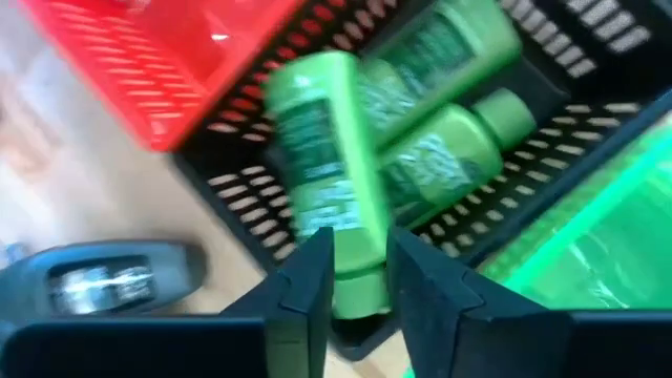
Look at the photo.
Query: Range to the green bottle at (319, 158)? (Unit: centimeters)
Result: about 12.3cm
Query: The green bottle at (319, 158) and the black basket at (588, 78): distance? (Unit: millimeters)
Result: about 113mm
